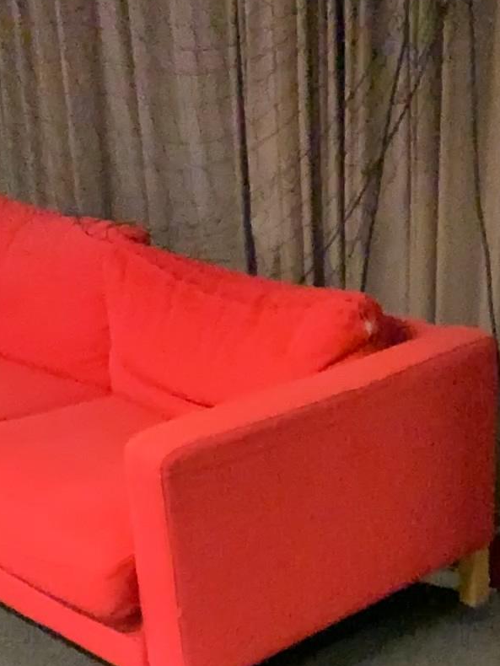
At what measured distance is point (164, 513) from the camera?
236 centimetres

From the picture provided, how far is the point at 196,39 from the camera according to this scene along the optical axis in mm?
3687

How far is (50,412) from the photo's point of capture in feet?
10.5

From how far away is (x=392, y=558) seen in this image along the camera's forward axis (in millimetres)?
2730

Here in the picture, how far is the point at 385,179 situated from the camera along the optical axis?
316cm

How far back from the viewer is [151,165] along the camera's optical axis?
397cm

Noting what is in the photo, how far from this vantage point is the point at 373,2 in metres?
3.09

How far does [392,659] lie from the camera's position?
109 inches

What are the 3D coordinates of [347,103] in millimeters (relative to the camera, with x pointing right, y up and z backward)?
(230, 532, -3214)

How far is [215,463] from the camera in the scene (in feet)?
7.86
